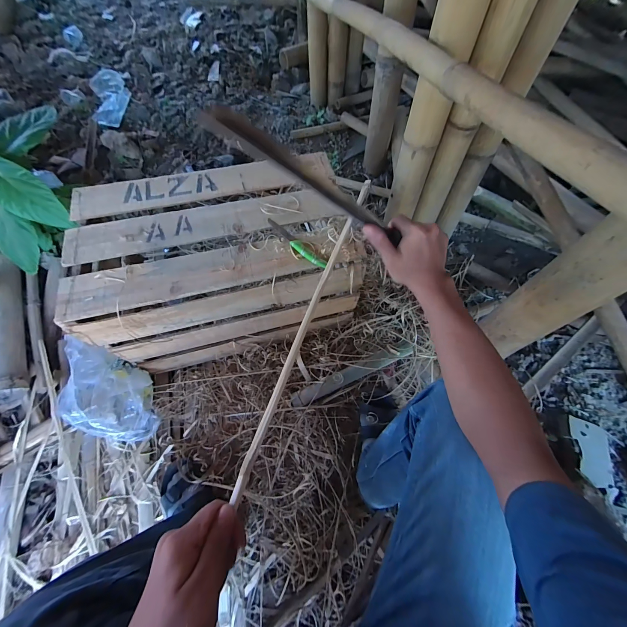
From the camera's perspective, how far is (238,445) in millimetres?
719

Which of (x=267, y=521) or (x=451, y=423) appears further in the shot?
(x=267, y=521)

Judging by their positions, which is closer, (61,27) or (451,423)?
(451,423)

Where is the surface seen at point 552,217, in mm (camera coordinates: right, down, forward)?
(550, -221, 654)

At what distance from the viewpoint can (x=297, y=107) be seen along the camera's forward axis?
1.377 metres

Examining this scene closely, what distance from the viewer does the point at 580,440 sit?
2.296ft

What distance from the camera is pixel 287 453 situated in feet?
2.338

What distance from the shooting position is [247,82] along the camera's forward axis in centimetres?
147.1

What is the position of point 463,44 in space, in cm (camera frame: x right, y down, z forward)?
(26.9, -48.1, 50.8)

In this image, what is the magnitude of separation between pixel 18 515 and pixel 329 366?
2.729ft

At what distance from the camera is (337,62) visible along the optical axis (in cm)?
123.9

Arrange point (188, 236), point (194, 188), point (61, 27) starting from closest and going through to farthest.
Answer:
point (188, 236)
point (194, 188)
point (61, 27)

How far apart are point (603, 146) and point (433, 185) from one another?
529 mm

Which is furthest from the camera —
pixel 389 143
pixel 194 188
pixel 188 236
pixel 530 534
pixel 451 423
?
pixel 389 143

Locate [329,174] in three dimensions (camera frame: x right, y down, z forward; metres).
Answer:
(0.039, -0.332, 0.681)

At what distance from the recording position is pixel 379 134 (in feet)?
3.583

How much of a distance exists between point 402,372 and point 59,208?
1.033 metres

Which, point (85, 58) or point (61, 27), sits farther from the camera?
point (61, 27)

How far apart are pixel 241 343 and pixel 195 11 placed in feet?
7.582

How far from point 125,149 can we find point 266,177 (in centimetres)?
95.2

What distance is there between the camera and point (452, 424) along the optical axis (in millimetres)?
383

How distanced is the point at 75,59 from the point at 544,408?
251.8cm

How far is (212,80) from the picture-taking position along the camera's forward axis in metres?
1.478
